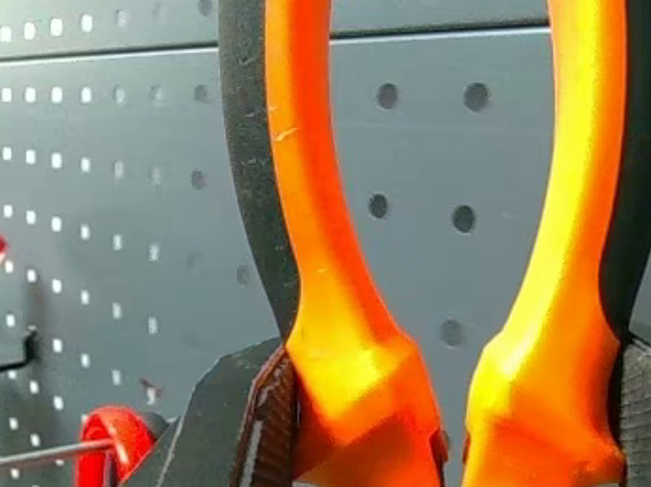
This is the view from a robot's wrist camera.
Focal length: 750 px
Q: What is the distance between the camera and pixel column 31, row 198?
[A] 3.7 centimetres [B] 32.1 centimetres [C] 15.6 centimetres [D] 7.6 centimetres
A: B
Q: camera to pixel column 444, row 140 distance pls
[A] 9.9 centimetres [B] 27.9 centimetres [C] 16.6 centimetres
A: C
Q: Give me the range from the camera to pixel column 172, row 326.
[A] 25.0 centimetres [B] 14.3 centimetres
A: A
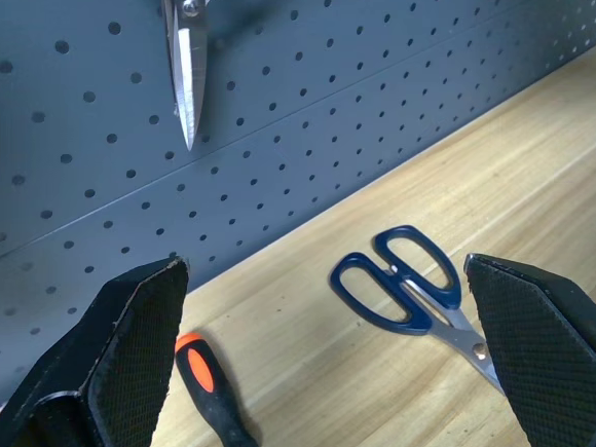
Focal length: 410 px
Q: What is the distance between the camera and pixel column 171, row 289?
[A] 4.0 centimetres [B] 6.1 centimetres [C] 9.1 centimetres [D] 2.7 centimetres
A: C
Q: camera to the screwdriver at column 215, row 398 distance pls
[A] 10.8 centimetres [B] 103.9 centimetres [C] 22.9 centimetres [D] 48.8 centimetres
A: C
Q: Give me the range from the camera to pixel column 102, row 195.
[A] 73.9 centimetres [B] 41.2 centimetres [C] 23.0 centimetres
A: C
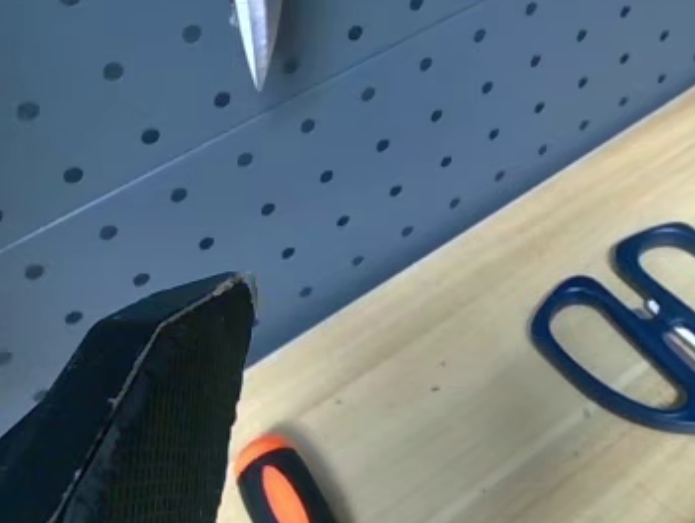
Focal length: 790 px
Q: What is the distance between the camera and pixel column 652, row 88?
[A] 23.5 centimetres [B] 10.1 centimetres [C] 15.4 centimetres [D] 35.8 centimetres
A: D
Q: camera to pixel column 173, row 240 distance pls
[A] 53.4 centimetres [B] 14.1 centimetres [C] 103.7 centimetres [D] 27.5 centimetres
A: D
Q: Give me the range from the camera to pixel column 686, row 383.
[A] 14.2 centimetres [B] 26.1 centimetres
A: B
